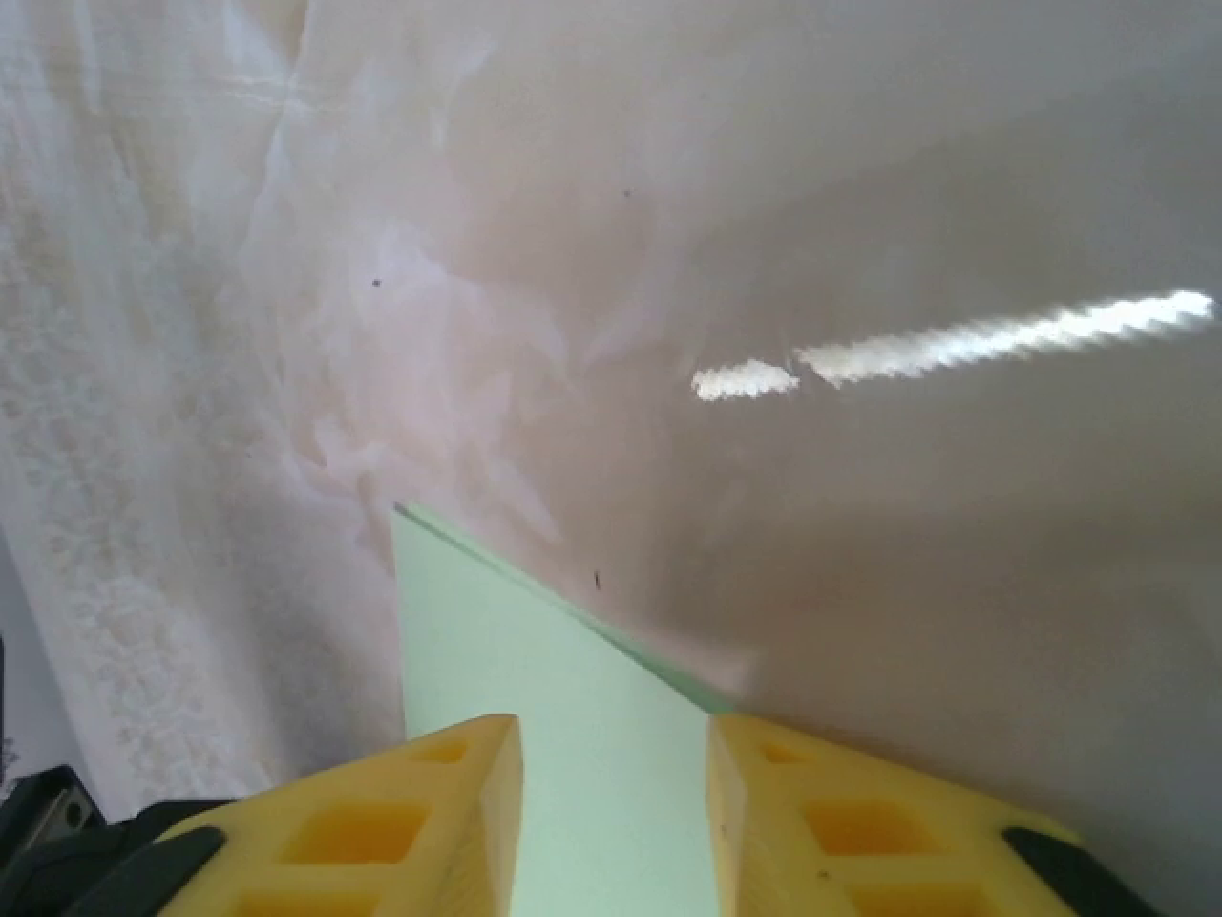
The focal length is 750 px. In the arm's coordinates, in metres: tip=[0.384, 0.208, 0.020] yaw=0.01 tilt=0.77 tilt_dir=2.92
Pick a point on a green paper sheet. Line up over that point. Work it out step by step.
Green paper sheet: pixel (613, 845)
Where the gripper would land: (687, 702)
Gap right in the image ≈ -0.014 m
Gap up in the image ≈ -0.036 m
Image right, in the arm's axes = (cos(yaw), sin(yaw)) = (cos(0.01), sin(0.01)) = (1.000, 0.010)
Image up, in the arm's axes = (-sin(yaw), cos(yaw)) = (-0.010, 1.000)
Move = gap right * image right + gap up * image up = -0.014 * (1.000, 0.010) + (-0.036) * (-0.010, 1.000) = (-0.014, -0.036) m
New position = tip + move = (0.384, 0.208) + (-0.014, -0.036) = (0.370, 0.172) m
Length of the move = sqrt((-0.014)^2 + (-0.036)^2) = 0.039 m
Lined up before moving (within 0.02 m)? 0.039 >= 0.02, so no
